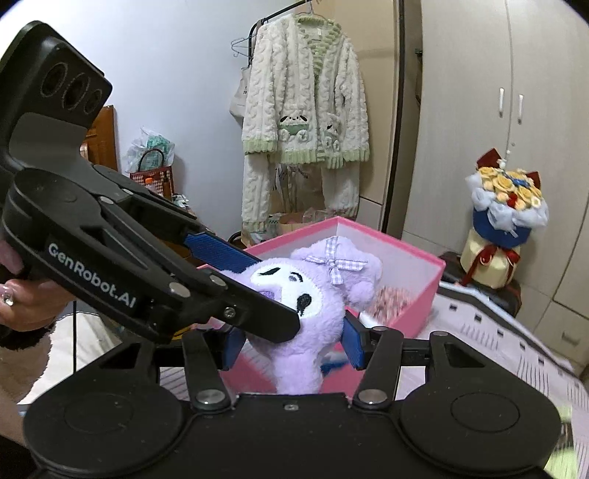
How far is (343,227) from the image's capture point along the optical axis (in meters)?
0.449

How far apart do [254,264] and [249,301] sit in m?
0.069

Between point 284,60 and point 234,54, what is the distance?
484 millimetres

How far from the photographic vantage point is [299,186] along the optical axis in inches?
60.30

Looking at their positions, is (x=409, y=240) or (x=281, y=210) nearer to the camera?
(x=409, y=240)

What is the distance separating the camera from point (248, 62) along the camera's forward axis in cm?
124.7

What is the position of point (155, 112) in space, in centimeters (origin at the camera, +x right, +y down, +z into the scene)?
(-69.3, -73.4, 114.4)

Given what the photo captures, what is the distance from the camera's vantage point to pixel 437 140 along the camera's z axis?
0.821m

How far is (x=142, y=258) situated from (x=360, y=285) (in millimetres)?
112

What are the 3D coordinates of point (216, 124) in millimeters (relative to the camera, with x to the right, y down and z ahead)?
(-411, -723, 1358)

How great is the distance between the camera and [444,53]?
2.146 feet

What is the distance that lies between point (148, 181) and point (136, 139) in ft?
0.978

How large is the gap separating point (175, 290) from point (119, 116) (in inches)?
57.37

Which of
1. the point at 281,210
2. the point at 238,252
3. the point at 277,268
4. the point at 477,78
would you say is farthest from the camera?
the point at 281,210

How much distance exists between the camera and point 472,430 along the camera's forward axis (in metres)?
0.037

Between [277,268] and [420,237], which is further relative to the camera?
[420,237]

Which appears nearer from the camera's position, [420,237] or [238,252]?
[238,252]

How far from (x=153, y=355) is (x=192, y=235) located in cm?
9.8

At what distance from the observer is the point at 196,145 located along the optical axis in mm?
1351

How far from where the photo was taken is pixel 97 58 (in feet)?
2.713

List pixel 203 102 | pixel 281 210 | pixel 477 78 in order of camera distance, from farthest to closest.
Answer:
pixel 281 210, pixel 203 102, pixel 477 78

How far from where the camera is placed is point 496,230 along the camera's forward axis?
569 mm

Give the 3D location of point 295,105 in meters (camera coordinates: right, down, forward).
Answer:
(0.015, -0.548, 0.896)
